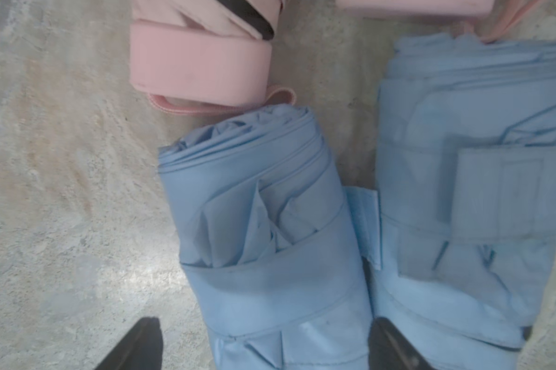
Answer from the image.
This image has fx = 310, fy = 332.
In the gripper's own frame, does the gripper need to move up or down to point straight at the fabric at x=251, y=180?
Shift up.

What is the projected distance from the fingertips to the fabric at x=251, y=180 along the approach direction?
1.3 in from the fingertips.

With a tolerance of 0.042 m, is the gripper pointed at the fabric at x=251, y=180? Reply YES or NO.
YES

